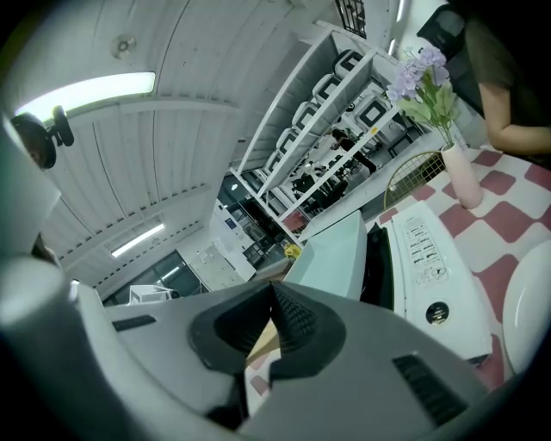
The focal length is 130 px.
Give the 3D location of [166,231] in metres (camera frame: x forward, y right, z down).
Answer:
(2.949, -2.955, 0.314)

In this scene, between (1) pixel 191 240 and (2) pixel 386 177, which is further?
(1) pixel 191 240

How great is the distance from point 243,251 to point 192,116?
13.405 feet

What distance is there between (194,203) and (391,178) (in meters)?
3.726

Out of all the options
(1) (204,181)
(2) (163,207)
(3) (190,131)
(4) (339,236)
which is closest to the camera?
(4) (339,236)

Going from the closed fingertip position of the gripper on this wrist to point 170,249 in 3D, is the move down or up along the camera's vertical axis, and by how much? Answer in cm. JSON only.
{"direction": "down", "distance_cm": 90.9}

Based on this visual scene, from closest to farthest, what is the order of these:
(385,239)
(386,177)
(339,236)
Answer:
(385,239), (339,236), (386,177)

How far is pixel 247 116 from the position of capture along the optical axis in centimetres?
182.0

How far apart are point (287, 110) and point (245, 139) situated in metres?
3.936

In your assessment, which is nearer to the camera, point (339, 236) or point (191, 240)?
point (339, 236)

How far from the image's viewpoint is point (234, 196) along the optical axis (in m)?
5.611

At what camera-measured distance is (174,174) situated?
1.907 metres

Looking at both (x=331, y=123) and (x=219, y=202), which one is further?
(x=219, y=202)

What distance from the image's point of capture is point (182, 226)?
351.1 centimetres

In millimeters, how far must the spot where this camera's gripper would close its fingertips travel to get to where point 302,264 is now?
205

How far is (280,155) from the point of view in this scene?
142.8cm

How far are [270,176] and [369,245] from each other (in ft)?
4.326

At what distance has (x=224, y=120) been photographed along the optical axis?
1765 mm

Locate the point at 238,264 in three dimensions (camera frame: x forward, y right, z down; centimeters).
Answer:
(417.7, -124.2, 152.4)

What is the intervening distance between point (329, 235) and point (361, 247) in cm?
13.0

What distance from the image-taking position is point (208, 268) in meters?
3.723

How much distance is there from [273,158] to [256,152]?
231 mm

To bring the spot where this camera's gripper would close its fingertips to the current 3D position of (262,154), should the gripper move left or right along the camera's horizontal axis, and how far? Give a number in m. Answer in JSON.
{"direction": "left", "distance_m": 0.165}

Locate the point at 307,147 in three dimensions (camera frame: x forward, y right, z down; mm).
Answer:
(1408, 391, -857)

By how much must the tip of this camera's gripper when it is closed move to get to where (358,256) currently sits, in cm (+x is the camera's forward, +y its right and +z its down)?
(4.3, 11.6, -0.5)

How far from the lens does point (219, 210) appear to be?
4876 mm

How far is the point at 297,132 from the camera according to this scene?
1.140 metres
